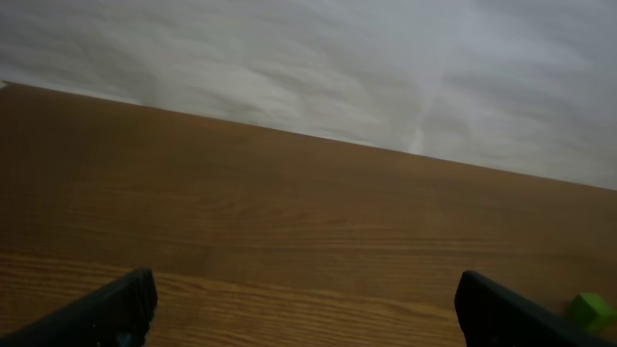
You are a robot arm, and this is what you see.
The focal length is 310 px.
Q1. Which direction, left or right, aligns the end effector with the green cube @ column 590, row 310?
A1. Going by the photo, right.

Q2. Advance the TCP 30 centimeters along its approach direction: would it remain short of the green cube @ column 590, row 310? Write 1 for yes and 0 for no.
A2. 0

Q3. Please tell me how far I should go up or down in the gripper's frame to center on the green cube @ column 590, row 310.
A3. It's 20.4 centimeters down.

